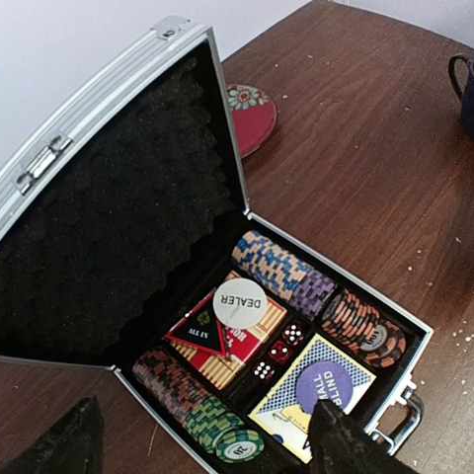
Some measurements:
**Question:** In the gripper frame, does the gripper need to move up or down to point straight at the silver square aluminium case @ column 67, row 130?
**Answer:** Shift up.

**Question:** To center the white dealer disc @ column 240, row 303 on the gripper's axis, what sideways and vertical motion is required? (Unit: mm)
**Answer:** The gripper should go 30 millimetres to the right and 76 millimetres down.

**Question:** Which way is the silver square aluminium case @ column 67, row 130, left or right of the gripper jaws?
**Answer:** Looks like left.

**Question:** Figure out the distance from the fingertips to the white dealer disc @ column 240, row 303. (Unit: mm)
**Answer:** It's 195 millimetres.

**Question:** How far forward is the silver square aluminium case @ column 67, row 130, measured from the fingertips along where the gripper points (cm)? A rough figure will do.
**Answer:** 7 centimetres.

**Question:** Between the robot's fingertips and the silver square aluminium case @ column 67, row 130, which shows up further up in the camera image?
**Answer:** In the camera image, the silver square aluminium case @ column 67, row 130 appears further up.

